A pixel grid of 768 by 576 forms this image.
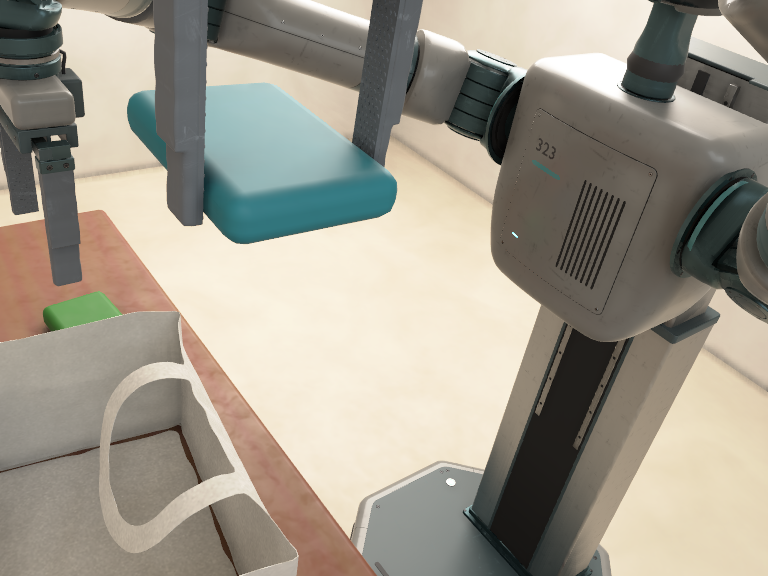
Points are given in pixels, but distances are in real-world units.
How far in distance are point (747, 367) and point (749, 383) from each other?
5.7cm

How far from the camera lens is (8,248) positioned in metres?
1.28

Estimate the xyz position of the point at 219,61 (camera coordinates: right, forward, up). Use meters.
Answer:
(-0.708, 3.083, 0.974)

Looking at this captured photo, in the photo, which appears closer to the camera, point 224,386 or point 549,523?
point 224,386

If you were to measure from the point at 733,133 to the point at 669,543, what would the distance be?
1.46 metres

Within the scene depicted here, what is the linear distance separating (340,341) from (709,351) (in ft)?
4.53

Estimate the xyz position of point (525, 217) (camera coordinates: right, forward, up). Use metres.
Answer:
(0.188, 0.953, 0.094)

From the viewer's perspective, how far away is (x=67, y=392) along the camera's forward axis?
890 millimetres

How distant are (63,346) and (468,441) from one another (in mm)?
1446

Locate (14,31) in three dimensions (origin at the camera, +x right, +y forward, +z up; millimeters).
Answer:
(-293, 568, 203)

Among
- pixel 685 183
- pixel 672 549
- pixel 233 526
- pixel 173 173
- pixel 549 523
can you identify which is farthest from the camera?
pixel 672 549

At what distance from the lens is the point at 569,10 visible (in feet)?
9.15

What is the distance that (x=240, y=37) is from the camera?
888 mm

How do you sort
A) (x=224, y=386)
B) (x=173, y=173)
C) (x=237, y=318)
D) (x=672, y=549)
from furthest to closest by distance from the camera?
(x=237, y=318), (x=672, y=549), (x=224, y=386), (x=173, y=173)

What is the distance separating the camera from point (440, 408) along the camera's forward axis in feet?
7.19

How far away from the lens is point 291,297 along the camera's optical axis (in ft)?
8.33

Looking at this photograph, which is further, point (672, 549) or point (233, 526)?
point (672, 549)

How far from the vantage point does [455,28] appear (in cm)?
329.9

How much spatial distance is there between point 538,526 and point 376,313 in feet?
4.13

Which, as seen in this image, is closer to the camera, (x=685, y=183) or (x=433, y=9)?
(x=685, y=183)

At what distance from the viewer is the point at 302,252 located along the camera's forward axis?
9.153 feet

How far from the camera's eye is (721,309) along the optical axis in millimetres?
2580

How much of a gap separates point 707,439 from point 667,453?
17.9 cm
